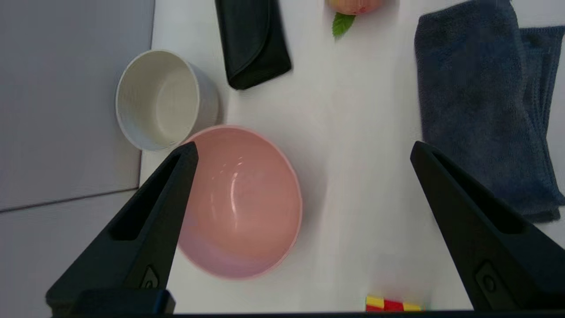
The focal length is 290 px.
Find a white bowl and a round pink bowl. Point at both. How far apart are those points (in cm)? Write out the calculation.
White bowl: pixel (167, 93), depth ≈ 38.0 cm
Round pink bowl: pixel (244, 206), depth ≈ 33.8 cm
Gap across the image ≈ 18.1 cm
Depth gap = 38.0 − 33.8 = 4.2 cm
Straight-line distance = √(gap across the image² + depth gap²) = √(18.1² + 4.2²) = 18.6 cm
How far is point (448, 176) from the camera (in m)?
0.095
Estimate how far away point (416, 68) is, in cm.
28.2
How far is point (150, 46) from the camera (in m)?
0.384
